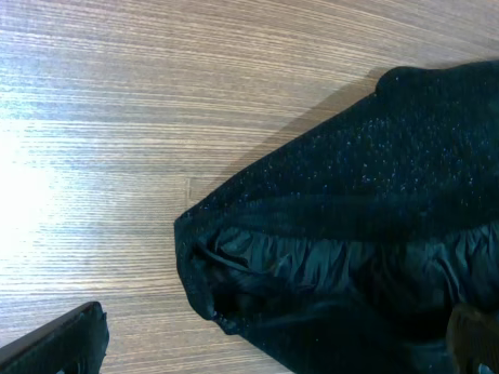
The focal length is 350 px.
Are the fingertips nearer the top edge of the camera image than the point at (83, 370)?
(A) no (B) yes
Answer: (B) yes
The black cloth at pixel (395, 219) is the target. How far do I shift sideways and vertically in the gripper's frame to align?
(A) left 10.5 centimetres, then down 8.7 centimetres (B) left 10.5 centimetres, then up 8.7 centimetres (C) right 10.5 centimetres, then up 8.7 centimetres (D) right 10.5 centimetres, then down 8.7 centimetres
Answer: (D) right 10.5 centimetres, then down 8.7 centimetres
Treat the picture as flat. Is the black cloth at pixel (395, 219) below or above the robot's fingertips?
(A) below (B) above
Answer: (B) above
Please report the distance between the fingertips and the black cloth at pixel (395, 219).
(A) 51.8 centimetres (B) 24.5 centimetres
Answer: (B) 24.5 centimetres
